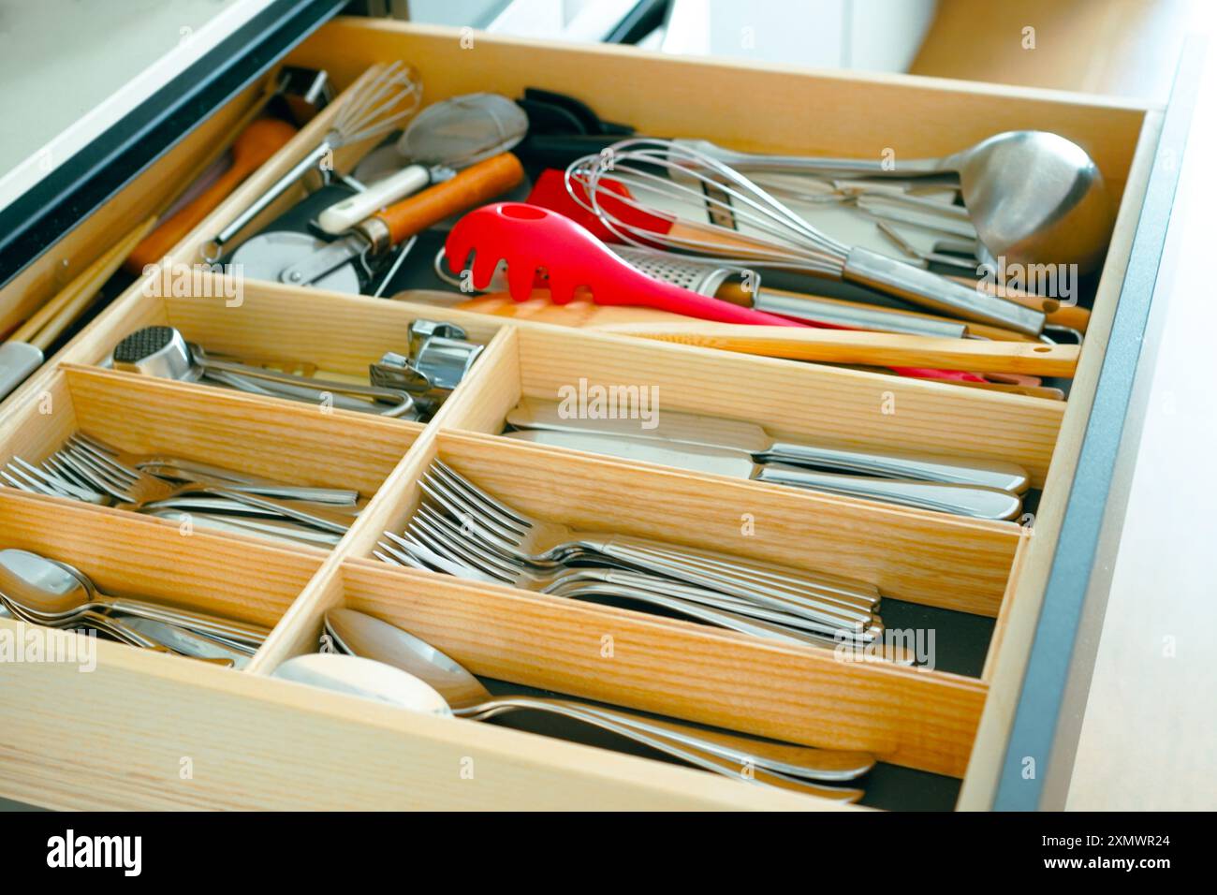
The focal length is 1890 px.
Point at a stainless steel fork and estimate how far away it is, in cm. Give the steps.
Pixel: (611, 590)
Endpoints: (381, 546), (871, 634)
Apparent span = √((871 − 381)² + (634 − 546)²) = 498 px
True span ≈ 20.1 cm
Depth = focal length × true span / apparent span = 1890 × 20.1 / 498 = 76.3 cm
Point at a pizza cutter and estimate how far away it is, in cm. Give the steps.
Pixel: (373, 233)
Endpoints: (251, 276), (521, 172)
Apparent span = √((521 − 251)² + (276 − 172)²) = 289 px
True span ≈ 14.5 cm
Depth = focal length × true span / apparent span = 1890 × 14.5 / 289 = 94.8 cm
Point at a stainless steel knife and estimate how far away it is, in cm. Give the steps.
Pixel: (786, 473)
Endpoints: (509, 432), (1020, 509)
Apparent span = √((1020 − 509)² + (509 − 432)²) = 517 px
True span ≈ 22.2 cm
Depth = focal length × true span / apparent span = 1890 × 22.2 / 517 = 81.2 cm
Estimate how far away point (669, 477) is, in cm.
78.6
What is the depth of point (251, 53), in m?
0.952
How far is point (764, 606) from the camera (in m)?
0.767
